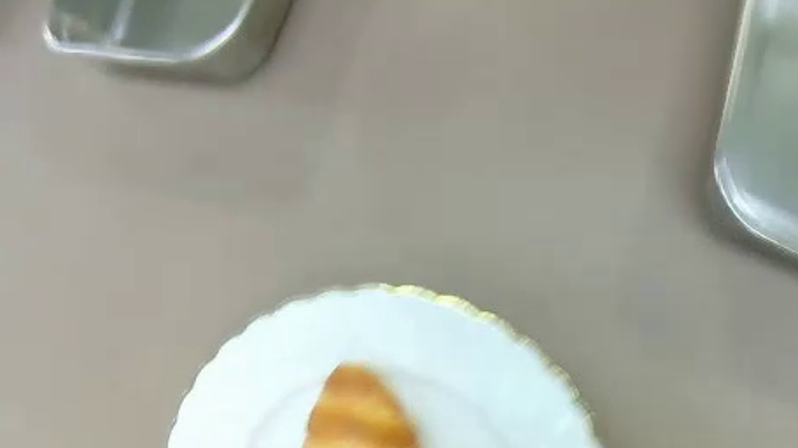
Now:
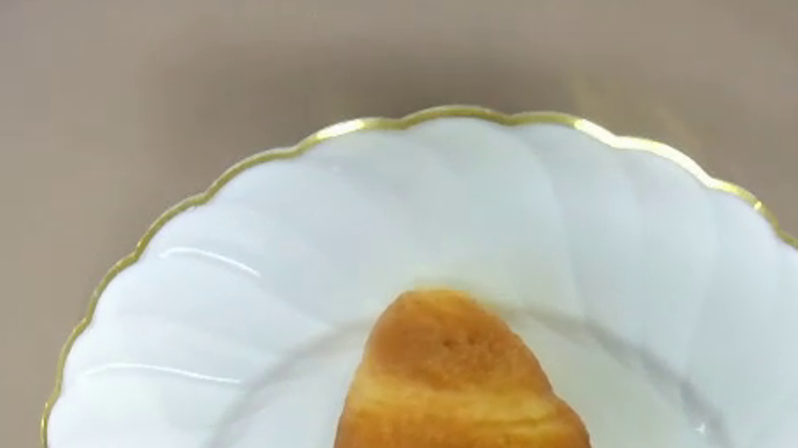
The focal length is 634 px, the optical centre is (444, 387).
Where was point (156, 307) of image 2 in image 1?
[242, 358]
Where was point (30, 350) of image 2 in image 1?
[170, 376]
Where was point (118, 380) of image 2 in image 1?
[218, 390]
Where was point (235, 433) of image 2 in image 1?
[269, 420]
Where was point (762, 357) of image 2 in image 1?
[510, 398]
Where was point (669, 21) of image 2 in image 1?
[474, 243]
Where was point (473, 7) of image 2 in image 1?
[387, 239]
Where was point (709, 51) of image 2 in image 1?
[494, 255]
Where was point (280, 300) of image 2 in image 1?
[296, 360]
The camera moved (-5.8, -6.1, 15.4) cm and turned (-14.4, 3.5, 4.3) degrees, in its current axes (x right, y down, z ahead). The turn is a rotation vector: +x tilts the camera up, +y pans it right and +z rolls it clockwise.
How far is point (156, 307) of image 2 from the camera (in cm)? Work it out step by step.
In image 1: (242, 358)
Lens distortion: too large to triangulate
Depth: about 12.4 cm
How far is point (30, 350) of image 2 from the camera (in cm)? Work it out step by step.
In image 1: (170, 376)
Lens distortion: too large to triangulate
Depth: about 14.1 cm
